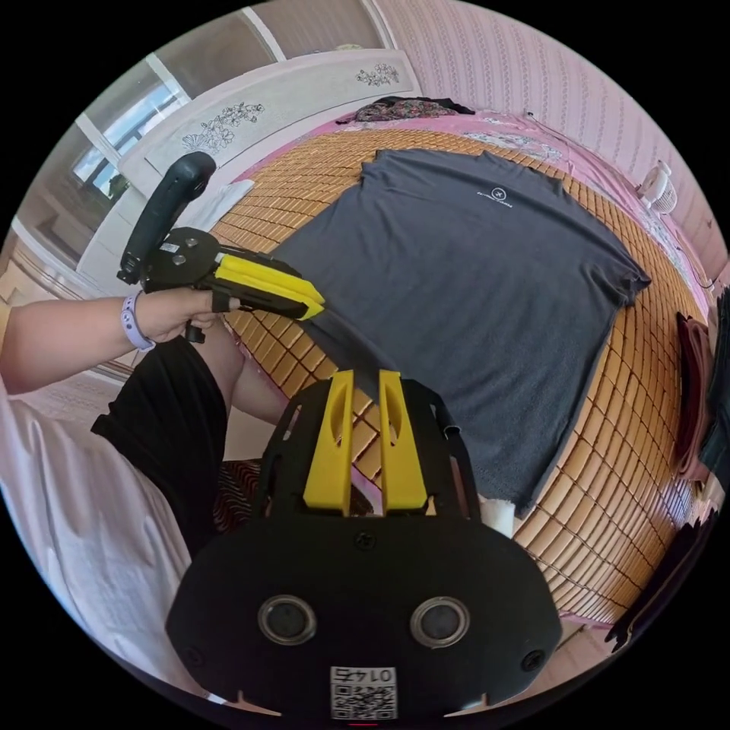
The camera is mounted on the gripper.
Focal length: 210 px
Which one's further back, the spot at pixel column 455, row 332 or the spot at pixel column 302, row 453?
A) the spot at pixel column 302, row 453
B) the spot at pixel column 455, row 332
B
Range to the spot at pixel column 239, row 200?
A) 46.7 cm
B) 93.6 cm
A
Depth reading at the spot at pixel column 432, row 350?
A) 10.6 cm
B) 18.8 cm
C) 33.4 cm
B
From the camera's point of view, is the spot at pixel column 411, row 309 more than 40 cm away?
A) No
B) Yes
A
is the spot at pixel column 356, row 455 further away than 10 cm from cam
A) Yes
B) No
A
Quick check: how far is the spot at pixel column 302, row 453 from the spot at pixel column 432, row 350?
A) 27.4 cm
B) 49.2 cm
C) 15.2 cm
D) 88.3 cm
C
